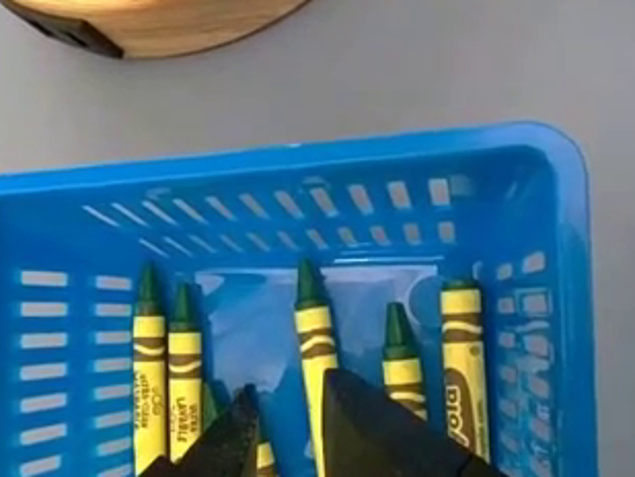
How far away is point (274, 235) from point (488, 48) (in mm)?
68

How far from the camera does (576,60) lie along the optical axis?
164 millimetres

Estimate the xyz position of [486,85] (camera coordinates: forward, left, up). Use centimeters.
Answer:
(16.7, -3.8, 3.6)

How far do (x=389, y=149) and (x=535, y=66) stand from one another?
0.232 ft

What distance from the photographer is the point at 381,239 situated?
0.151 meters

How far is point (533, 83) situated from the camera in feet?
0.542

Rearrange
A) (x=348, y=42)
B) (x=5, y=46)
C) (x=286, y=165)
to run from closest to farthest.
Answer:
(x=286, y=165) → (x=348, y=42) → (x=5, y=46)

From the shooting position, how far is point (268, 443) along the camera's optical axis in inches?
6.39

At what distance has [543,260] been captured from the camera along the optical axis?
4.38 inches

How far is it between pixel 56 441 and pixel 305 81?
0.357 feet

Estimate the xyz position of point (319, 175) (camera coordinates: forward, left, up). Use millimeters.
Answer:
(116, 0, 11)

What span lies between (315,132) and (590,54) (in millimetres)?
64

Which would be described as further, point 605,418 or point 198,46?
point 198,46

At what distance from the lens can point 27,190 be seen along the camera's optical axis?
0.409ft

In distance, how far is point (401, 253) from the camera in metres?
0.160

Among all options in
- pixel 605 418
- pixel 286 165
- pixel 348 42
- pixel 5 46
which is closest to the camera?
pixel 286 165

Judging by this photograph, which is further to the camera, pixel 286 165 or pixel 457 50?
pixel 457 50

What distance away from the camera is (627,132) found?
160 millimetres

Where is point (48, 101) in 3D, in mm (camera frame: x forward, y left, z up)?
(194, 81, 42)

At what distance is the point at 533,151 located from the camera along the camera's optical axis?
0.350 ft

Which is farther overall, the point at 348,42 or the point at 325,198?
the point at 348,42

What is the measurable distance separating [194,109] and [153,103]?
0.013m

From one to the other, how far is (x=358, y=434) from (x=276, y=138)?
109 mm
